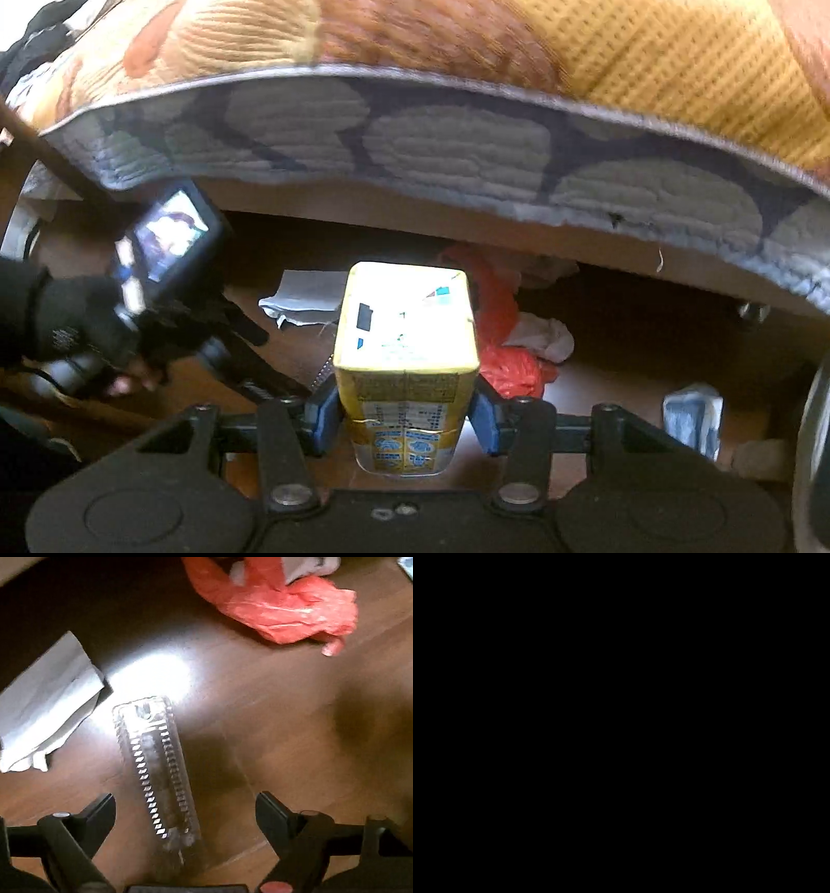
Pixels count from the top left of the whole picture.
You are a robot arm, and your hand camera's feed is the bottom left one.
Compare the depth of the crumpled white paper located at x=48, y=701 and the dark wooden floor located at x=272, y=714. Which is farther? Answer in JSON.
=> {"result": "dark wooden floor"}
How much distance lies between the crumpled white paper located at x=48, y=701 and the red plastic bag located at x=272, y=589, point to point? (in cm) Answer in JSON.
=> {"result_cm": 23.6}
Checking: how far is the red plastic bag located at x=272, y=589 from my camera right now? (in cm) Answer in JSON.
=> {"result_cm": 27.4}
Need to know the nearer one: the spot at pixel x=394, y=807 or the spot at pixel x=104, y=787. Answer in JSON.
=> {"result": "spot at pixel x=104, y=787"}
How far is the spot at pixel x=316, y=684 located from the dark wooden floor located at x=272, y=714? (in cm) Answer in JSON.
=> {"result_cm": 6.1}
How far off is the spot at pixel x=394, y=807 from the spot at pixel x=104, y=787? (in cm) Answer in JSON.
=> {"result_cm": 36.2}
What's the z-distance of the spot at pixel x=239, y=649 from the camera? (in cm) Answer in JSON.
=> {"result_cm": 29.9}
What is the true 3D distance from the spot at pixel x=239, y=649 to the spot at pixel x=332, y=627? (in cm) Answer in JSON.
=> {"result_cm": 9.5}
